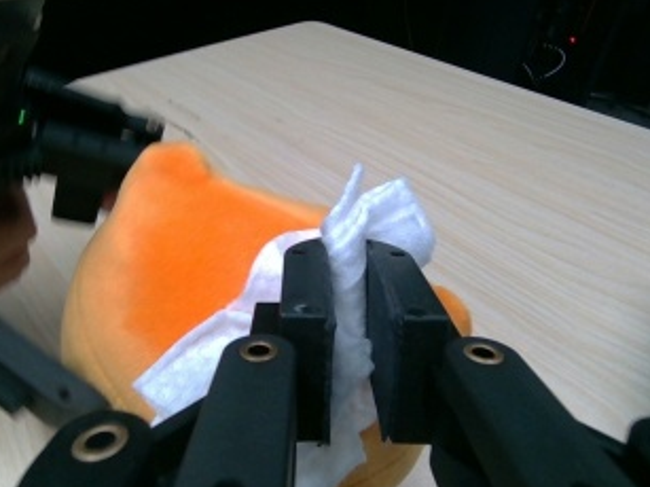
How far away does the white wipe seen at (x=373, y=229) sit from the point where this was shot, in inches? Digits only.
5
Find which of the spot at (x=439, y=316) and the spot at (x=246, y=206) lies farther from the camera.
spot at (x=246, y=206)
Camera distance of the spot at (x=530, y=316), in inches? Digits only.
11
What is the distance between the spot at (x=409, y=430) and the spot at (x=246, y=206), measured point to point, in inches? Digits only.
3
